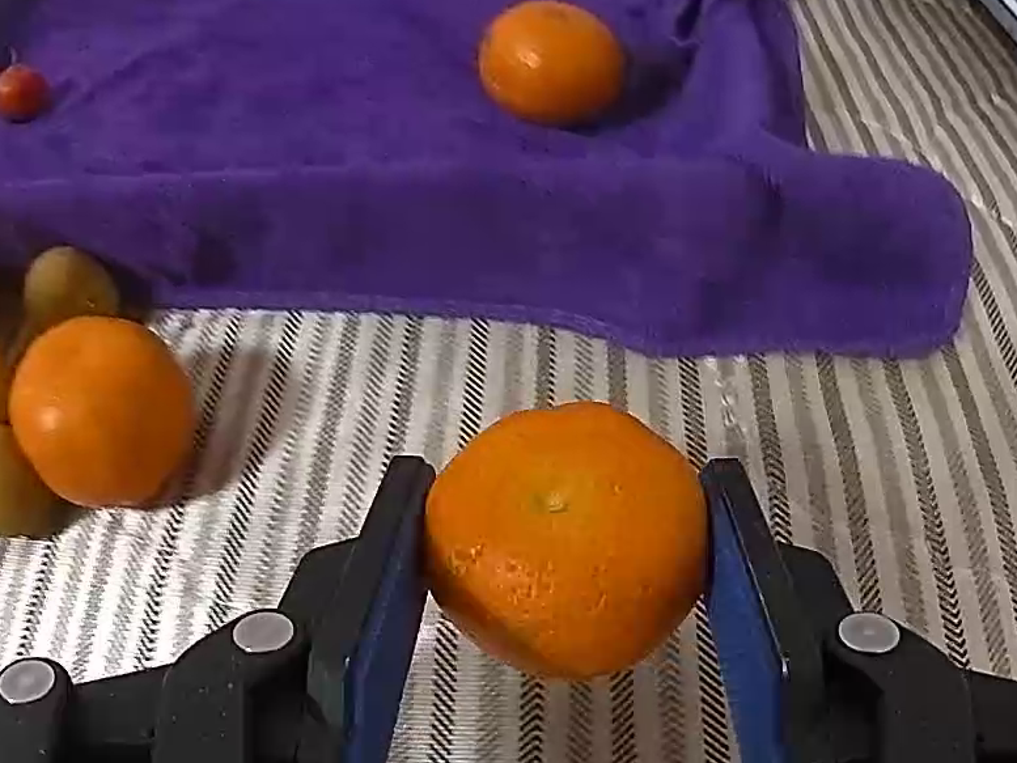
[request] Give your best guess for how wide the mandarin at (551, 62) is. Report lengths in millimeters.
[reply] 43
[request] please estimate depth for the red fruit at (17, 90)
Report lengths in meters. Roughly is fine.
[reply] 0.26
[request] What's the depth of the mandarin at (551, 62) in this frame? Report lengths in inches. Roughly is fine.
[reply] 8
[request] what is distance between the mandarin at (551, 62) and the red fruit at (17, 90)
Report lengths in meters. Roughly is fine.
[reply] 0.22
